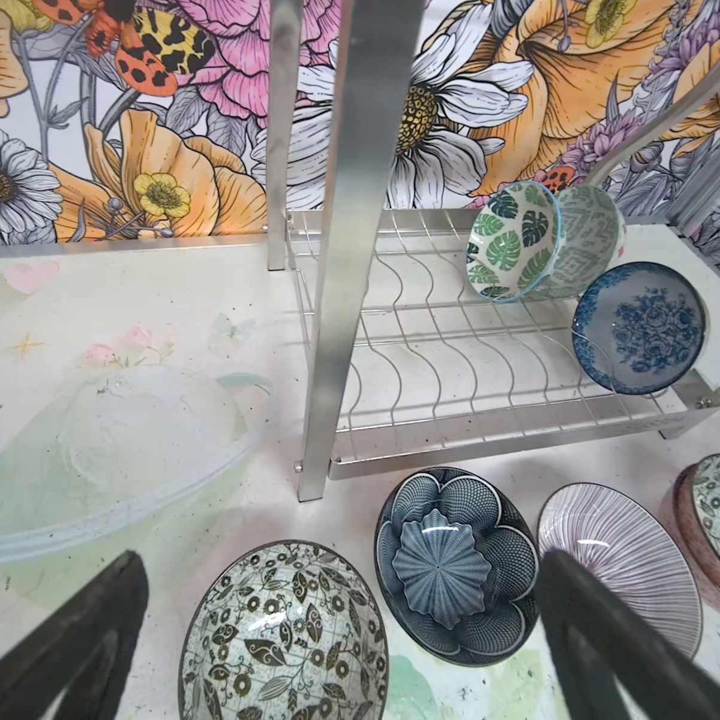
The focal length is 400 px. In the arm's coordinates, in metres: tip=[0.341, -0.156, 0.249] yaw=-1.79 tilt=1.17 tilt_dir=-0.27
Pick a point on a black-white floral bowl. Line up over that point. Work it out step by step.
Black-white floral bowl: pixel (285, 646)
Spot straight below the gripper: (299, 666)
Error right in the image ≈ -0.011 m
Error up in the image ≈ 0.011 m
Image right, in the arm's axes = (cos(yaw), sin(yaw)) = (cos(-1.79), sin(-1.79)) = (-0.217, -0.976)
Image up, in the arm's axes = (-sin(yaw), cos(yaw)) = (0.976, -0.217)
Move = error right × image right + error up × image up = -0.011 × (-0.217, -0.976) + 0.011 × (0.976, -0.217) = (0.013, 0.008) m
Target = tip + move = (0.341, -0.156) + (0.013, 0.008) = (0.354, -0.148) m
Distance to move = √(0.013² + 0.008²) = 0.015 m
Lined up to begin with (within 0.02 m)? 0.015 < 0.02, so yes
